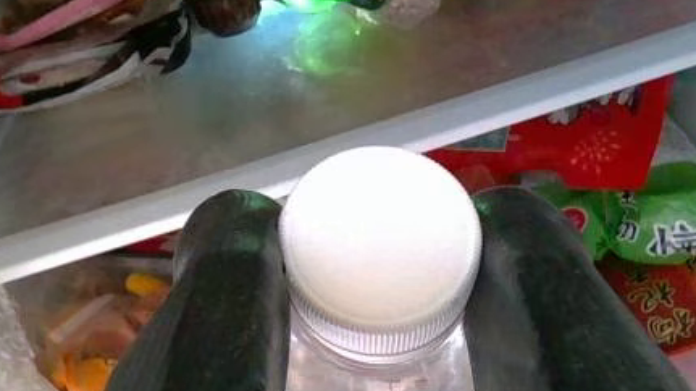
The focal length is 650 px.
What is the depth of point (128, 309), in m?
0.48
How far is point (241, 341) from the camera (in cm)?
6.5
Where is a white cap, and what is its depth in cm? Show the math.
Location: (380, 227)
Endpoints: (364, 147), (403, 354)
Size in pixels = sqrt((403 - 364)^2 + (354 - 147)^2) = 211 px
Real size: about 3.0 cm
Depth = focal length * real size / size in pixels = 650 * 3.0 / 211 = 9.2 cm
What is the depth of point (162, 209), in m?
0.36
